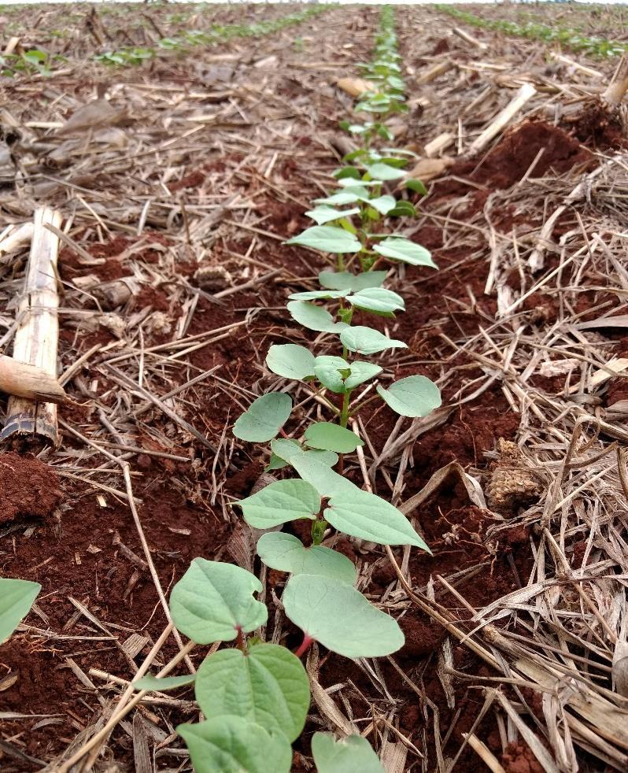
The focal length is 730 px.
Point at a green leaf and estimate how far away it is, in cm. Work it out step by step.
Location: (339, 617)
Edge pixels: (286, 587), (397, 649)
Apparent size = sqrt((397 - 286)^2 + (649 - 587)^2) = 127 px
Actual size ≈ 6.0 cm
Distance from the camera = focal length * actual size / apparent size = 730 * 6.0 / 127 = 34.5 cm
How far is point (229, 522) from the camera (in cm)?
45.2
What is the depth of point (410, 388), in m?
0.458
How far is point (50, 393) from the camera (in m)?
0.472
